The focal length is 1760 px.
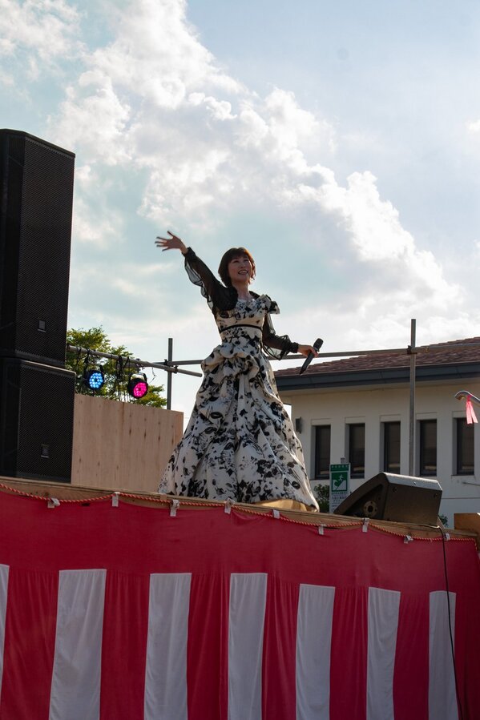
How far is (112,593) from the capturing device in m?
8.07

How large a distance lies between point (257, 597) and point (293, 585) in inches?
18.0

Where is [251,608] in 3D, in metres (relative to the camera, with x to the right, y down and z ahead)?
(0.06, 1.30, 9.19)

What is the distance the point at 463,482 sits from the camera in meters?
48.9

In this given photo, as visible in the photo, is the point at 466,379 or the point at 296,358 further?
the point at 466,379

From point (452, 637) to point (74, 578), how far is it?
443 centimetres

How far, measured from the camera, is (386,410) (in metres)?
51.0

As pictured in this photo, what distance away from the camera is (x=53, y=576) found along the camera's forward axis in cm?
771

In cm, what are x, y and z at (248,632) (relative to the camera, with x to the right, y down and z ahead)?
(4, 141, 912)

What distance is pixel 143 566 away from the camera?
8.37m

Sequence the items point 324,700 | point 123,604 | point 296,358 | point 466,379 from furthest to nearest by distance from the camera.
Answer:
point 466,379 > point 296,358 > point 324,700 > point 123,604

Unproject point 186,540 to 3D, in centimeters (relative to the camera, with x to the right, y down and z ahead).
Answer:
(-27, 90, 876)

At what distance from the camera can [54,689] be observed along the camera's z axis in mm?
7543

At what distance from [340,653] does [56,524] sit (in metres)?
2.84

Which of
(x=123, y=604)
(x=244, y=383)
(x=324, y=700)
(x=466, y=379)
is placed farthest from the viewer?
(x=466, y=379)

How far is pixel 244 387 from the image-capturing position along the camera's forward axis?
1155cm

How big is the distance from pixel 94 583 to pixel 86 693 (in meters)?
0.50

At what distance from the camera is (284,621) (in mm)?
9499

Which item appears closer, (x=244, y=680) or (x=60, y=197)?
(x=244, y=680)

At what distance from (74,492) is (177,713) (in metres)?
1.29

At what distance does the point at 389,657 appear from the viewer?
35.2 feet

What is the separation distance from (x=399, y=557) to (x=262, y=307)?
2.05m

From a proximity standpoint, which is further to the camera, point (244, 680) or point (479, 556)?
point (479, 556)
